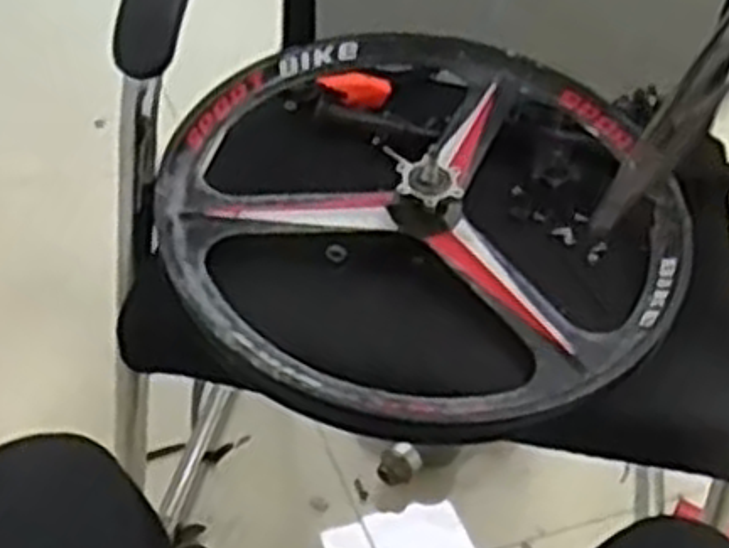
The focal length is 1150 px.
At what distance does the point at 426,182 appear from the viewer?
2.863 feet

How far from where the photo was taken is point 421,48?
103.7cm

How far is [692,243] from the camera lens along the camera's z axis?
0.874 meters

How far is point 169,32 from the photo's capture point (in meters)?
0.840

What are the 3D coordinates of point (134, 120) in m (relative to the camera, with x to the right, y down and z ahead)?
(-0.170, -0.113, 0.858)

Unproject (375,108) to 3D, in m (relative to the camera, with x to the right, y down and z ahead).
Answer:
(0.010, -0.153, 1.071)

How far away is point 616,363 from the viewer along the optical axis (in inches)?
32.02

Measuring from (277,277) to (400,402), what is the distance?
16.3 centimetres

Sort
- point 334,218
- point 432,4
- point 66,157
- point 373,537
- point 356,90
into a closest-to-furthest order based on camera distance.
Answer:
1. point 334,218
2. point 356,90
3. point 373,537
4. point 66,157
5. point 432,4

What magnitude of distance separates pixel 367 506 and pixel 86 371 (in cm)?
36.7

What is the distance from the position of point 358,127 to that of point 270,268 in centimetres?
19.1

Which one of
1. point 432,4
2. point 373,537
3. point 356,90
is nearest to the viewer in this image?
point 356,90

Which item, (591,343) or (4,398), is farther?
(4,398)

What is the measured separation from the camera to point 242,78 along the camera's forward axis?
967 millimetres

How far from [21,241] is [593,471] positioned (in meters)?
0.765

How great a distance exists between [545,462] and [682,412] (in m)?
0.555

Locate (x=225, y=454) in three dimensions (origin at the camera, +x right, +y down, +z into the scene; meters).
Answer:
(-0.160, 0.207, 1.317)

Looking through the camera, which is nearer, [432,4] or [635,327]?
[635,327]

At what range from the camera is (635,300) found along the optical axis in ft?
2.842

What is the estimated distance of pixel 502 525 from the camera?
1292 mm

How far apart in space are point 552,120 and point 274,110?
0.257 meters

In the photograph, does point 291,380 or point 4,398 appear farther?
point 4,398

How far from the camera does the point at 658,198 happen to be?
926 mm
